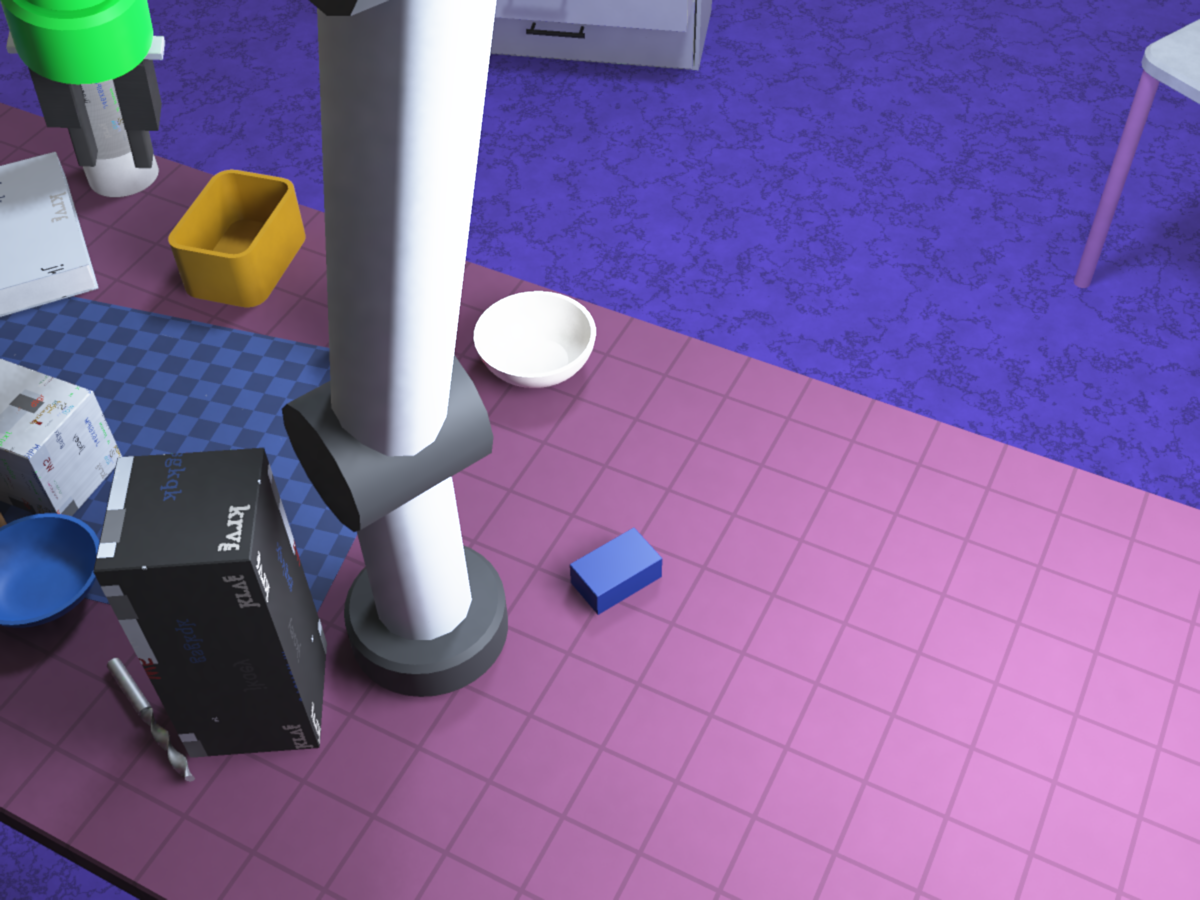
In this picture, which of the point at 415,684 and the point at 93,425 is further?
the point at 93,425

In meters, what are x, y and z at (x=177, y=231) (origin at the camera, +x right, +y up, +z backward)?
(-0.331, 0.171, -1.056)

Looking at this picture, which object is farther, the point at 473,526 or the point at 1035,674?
the point at 473,526

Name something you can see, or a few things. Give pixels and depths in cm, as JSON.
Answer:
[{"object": "bowl", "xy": [44, 568], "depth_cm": 90.4}, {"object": "block", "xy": [616, 570], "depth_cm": 87.2}]

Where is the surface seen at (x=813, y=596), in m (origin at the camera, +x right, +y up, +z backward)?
(0.140, -0.096, -0.882)

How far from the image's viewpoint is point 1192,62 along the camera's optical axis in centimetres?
200.5

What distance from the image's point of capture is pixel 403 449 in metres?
0.681

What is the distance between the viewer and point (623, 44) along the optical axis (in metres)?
2.786

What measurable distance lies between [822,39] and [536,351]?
2.086m

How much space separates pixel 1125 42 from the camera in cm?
285.1

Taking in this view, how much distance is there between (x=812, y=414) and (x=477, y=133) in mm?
534

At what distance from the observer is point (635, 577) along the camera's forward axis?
34.36 inches

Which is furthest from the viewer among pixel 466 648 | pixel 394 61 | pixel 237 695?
pixel 466 648

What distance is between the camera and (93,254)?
1.119m

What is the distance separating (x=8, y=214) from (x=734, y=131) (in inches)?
70.51

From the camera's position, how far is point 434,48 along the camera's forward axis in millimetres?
434

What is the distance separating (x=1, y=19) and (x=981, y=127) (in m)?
2.139

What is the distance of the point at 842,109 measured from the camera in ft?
8.912
